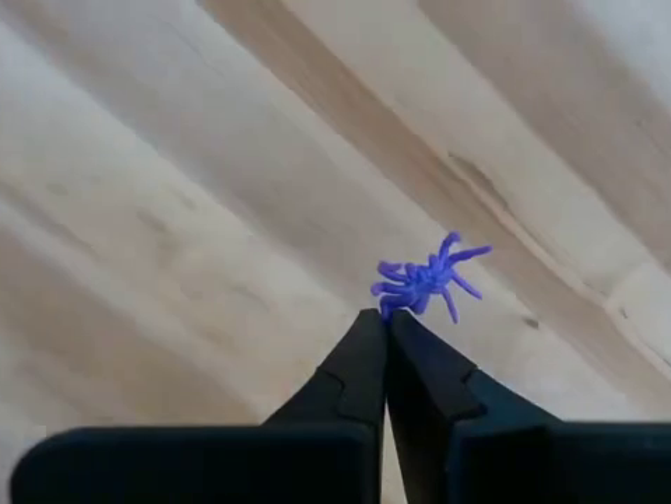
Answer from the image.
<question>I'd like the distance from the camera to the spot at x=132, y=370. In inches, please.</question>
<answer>Approx. 6.8 inches.</answer>
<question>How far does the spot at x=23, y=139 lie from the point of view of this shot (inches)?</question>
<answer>Approx. 5.7 inches.</answer>
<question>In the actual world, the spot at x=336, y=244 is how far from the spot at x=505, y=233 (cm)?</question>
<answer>Approx. 6.0 centimeters.</answer>
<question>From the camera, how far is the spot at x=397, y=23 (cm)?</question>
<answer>Approx. 13.6 centimeters.</answer>
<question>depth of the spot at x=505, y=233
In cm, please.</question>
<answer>Approx. 15.8 centimeters.</answer>
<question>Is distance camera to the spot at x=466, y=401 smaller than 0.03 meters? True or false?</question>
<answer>False.</answer>
